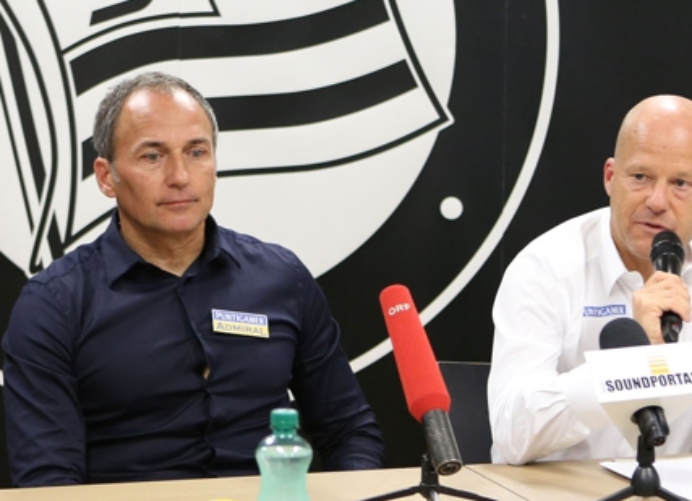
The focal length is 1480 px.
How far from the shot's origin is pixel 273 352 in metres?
2.94

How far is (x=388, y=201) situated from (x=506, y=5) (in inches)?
24.2

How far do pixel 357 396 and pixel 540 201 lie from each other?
1159 mm

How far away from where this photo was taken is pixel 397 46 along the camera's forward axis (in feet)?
12.8

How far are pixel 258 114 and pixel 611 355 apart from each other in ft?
6.13

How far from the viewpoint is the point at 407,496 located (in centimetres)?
243

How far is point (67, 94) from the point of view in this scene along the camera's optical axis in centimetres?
385

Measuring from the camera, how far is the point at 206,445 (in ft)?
9.41

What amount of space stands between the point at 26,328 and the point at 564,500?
1.06 meters

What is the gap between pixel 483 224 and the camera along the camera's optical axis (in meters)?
3.98

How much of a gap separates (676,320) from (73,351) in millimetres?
1159

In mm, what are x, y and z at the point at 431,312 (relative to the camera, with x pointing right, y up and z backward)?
(231, -165, -3988)

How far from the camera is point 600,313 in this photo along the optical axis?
9.22 feet

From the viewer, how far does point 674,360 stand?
221 centimetres

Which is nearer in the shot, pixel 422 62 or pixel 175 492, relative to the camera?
pixel 175 492

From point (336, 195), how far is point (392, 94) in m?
0.31

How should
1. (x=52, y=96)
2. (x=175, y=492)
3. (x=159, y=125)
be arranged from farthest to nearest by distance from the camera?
(x=52, y=96) > (x=159, y=125) > (x=175, y=492)

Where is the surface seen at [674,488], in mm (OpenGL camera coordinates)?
(541, -390, -2453)

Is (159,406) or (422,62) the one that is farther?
(422,62)

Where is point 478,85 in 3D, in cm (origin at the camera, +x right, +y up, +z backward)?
(36, 44, -395)

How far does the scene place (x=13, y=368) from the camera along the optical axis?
2797 mm

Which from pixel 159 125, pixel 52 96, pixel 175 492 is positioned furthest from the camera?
pixel 52 96

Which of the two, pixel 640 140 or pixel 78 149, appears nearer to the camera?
pixel 640 140
